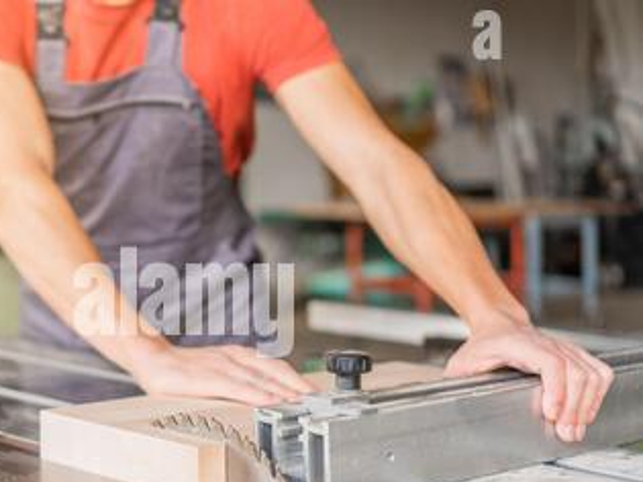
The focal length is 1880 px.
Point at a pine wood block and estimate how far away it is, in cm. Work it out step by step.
Position in the image: (168, 450)
Endpoints: (45, 458), (437, 376)
Size in the image = sqrt((437 - 45)^2 + (458 - 376)^2) = 400 px
Physical size: about 41.4 cm
Depth = focal length * physical size / size in the image = 1880 * 41.4 / 400 = 194.6 cm
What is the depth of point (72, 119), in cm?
281.8
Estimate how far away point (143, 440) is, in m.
1.923
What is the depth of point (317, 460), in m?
1.837
